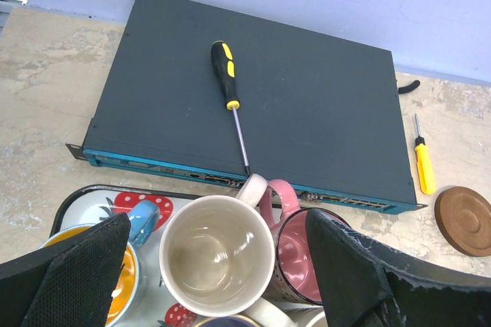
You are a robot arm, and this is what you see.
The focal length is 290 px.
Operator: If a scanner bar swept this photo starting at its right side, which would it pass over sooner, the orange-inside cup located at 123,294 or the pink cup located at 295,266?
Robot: the pink cup
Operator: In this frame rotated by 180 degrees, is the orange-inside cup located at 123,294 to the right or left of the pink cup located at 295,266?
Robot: right
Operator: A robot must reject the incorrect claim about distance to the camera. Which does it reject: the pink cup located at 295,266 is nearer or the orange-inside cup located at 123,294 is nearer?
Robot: the pink cup is nearer
